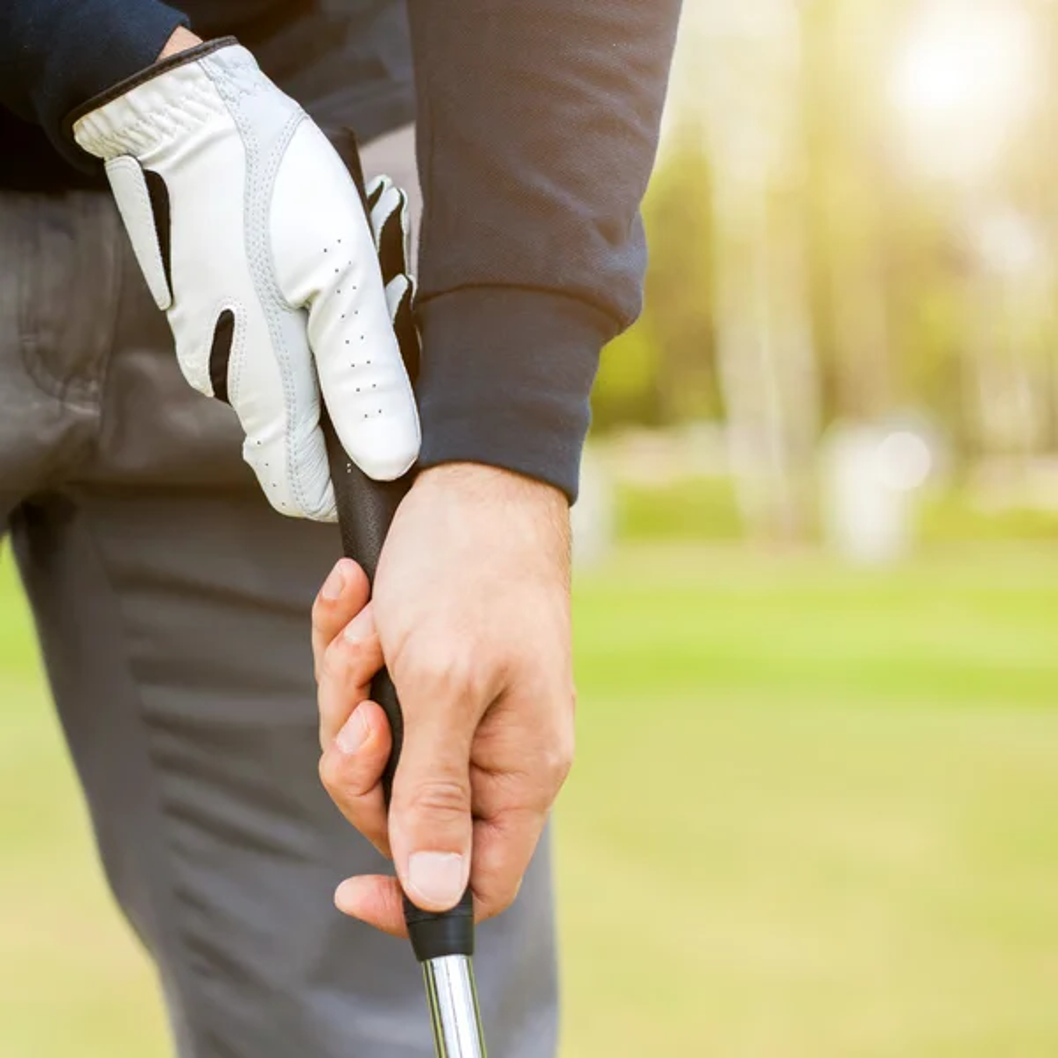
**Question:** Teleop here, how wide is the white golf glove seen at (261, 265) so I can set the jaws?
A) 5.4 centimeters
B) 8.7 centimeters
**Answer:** B

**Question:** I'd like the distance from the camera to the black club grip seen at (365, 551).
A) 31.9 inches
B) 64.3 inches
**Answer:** A

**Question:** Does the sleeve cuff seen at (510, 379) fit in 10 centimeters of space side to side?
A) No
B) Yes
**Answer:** B

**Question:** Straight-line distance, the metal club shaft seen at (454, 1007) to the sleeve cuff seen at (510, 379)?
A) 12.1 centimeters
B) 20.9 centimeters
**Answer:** B

